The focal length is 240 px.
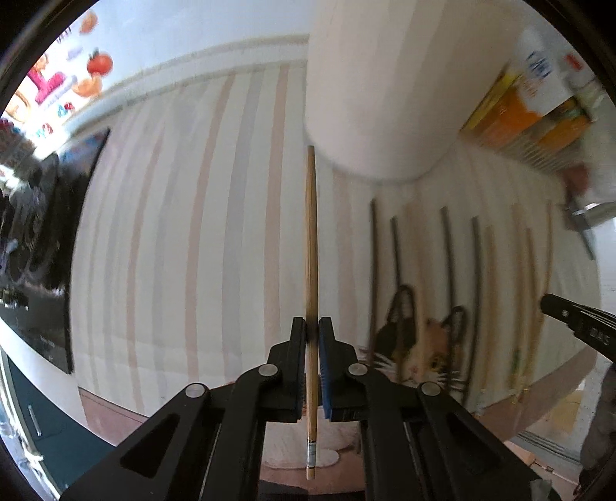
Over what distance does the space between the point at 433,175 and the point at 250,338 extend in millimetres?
239

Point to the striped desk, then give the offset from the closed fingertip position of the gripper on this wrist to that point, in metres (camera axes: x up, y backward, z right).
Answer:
(200, 246), offset (0.047, -0.064, -0.097)

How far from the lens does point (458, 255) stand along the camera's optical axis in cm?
19.8

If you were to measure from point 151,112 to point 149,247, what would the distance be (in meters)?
0.213

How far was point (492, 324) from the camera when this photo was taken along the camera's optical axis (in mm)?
185

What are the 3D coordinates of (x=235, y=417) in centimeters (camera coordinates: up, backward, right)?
(-4.3, -5.2, -2.1)

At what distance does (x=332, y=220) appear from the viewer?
20.2cm

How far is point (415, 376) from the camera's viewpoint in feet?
0.576

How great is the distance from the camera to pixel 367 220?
0.203 meters

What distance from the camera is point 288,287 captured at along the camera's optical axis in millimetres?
190

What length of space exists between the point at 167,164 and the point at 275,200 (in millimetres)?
138

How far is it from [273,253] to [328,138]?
0.356 feet

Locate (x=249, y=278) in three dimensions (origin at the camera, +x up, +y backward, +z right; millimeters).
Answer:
(-14, -191, -50)

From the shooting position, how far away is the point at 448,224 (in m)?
0.205

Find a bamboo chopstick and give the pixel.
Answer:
[311, 239]

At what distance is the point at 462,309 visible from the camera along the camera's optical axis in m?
0.188
